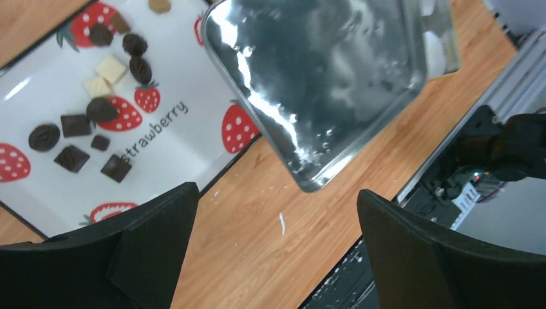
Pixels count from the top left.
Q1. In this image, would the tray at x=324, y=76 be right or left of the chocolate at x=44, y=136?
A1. right

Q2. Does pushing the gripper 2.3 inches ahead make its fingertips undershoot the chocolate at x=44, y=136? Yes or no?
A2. yes

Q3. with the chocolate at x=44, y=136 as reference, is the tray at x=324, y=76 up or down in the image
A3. up

